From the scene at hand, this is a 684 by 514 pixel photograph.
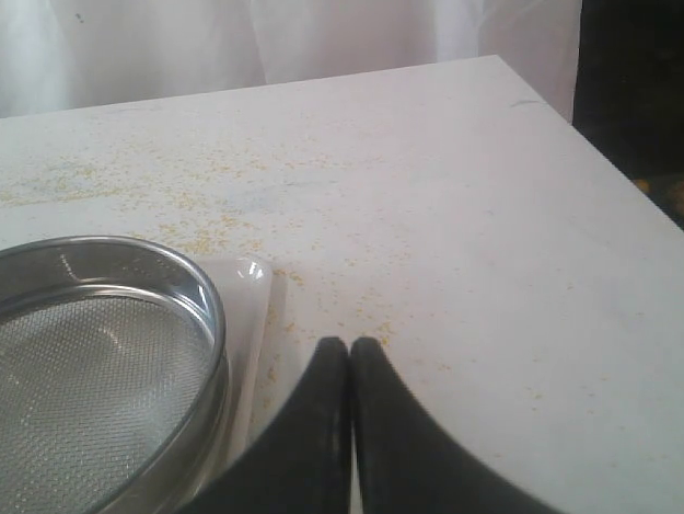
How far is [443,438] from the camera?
0.08m

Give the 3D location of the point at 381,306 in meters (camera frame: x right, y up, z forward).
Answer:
(0.026, -0.032, 0.356)

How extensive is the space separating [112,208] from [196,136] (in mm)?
146

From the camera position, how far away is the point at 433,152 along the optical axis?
0.51 metres

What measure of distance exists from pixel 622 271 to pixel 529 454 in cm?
15.6

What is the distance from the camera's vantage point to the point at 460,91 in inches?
24.18

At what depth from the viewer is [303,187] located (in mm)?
483

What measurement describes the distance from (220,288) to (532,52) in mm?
572

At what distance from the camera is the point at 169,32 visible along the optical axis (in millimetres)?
701

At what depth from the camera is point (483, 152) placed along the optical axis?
0.50 meters

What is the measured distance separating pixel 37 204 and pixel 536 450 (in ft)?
1.55

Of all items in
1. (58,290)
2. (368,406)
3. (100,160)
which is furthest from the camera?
(100,160)

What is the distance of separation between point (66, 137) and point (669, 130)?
5.967 feet

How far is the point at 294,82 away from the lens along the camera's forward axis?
2.270 ft

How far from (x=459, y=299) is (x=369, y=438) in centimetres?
28.4

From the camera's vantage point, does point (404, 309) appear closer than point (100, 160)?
Yes

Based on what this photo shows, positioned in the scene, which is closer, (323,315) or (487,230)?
(323,315)

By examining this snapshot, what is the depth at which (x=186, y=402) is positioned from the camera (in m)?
0.30

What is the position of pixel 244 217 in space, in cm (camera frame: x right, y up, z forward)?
(-8.3, 3.4, 45.6)

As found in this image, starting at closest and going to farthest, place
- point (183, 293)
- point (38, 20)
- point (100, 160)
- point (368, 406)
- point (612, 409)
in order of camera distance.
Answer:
point (368, 406) < point (612, 409) < point (183, 293) < point (100, 160) < point (38, 20)

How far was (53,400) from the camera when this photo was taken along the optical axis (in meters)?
0.31

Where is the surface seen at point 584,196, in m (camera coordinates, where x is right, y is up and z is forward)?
(0.192, 0.048, 0.428)

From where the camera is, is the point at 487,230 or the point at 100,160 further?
the point at 100,160
